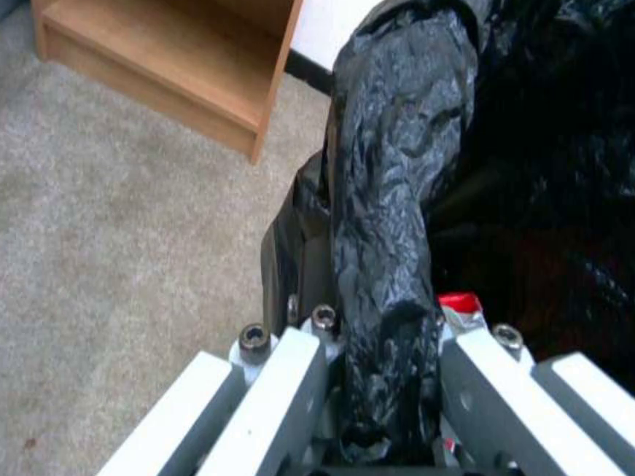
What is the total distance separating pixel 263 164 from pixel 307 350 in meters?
0.646

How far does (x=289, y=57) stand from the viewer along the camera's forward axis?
0.896m

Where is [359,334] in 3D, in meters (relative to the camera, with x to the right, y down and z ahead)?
(0.011, 0.018, 0.089)

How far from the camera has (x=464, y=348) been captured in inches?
3.26

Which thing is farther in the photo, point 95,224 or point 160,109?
point 160,109

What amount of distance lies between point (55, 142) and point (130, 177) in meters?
0.111

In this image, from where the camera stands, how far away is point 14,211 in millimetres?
467

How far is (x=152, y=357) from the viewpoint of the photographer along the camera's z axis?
44.7 centimetres

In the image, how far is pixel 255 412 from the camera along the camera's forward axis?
0.071 metres

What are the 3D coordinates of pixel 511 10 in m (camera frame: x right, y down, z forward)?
(0.078, -0.069, 0.141)

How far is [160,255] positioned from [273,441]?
50.5 cm

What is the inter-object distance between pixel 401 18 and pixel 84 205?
0.535 meters

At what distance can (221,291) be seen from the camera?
1.747ft

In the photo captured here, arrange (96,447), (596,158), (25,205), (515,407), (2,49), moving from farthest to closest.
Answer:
(2,49), (25,205), (96,447), (596,158), (515,407)

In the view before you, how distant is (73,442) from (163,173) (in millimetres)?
328

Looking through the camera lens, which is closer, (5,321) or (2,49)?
(5,321)

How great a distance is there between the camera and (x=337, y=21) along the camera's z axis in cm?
85.5

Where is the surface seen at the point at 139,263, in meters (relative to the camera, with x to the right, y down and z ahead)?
(-0.249, 0.027, 0.501)

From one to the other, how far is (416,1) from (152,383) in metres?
0.436

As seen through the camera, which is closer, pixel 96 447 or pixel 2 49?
pixel 96 447

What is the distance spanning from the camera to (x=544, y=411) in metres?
0.067

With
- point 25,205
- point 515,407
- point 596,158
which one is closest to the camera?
point 515,407

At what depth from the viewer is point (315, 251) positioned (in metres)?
0.119
